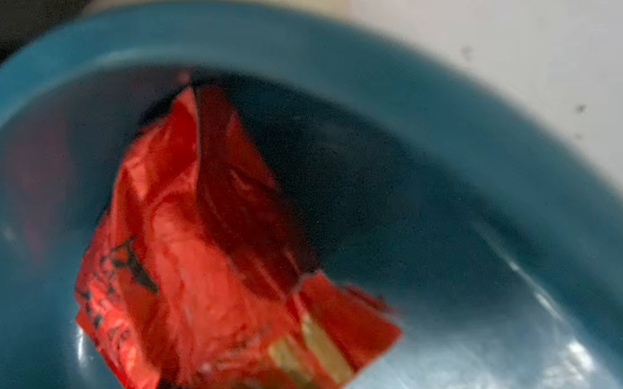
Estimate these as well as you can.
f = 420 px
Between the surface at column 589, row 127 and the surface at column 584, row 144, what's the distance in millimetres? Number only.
3
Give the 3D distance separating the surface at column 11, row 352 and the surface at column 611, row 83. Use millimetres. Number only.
154
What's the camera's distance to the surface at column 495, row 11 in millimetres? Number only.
91
